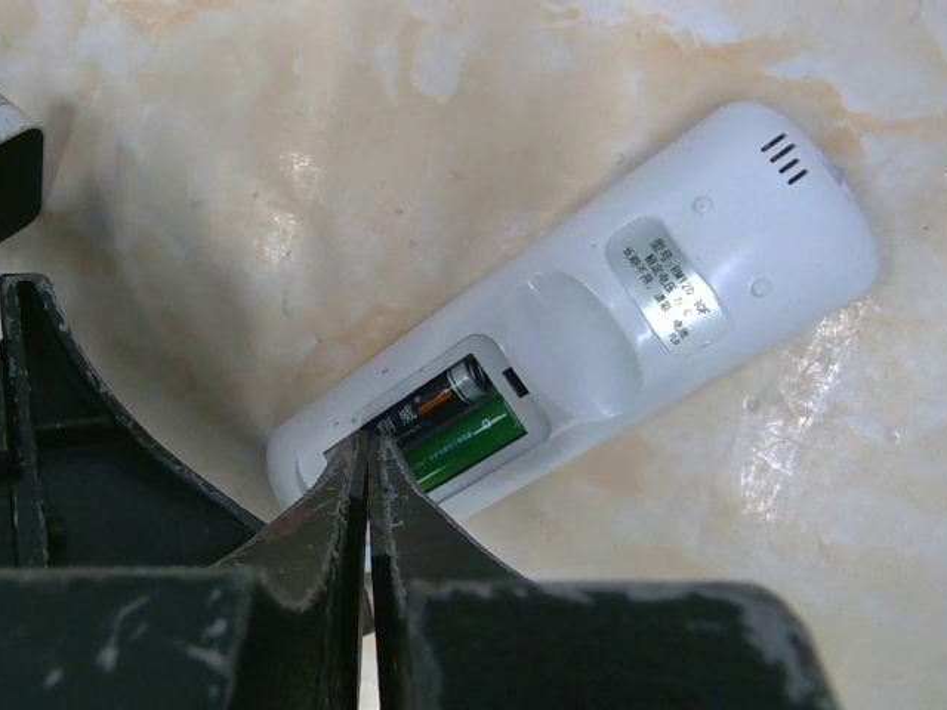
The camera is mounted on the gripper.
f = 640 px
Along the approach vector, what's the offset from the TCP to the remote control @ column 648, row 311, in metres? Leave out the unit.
0.009
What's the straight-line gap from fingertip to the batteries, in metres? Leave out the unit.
0.024
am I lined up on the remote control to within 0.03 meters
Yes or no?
no
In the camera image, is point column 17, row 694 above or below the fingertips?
below
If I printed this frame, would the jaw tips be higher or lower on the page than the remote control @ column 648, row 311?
lower
